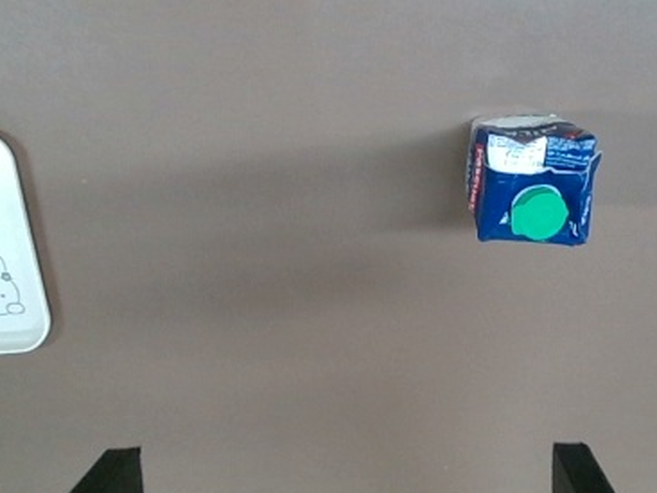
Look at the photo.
> Camera distance of the milk located at 534,185, in inches? Use a full sentence.
The depth of the milk located at 534,185 is 16.9 inches.
> Guess how far the spot at 322,475 is from the lens. I need it in inches. Use a full sentence.
The range from the camera to the spot at 322,475 is 28.0 inches.
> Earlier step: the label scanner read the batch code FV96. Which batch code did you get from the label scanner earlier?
The label scanner read the batch code FV96.
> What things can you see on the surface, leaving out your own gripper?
A carton and a white tray-like item.
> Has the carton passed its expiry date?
Can't tell from the photo.
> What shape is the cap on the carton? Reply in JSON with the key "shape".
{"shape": "round"}
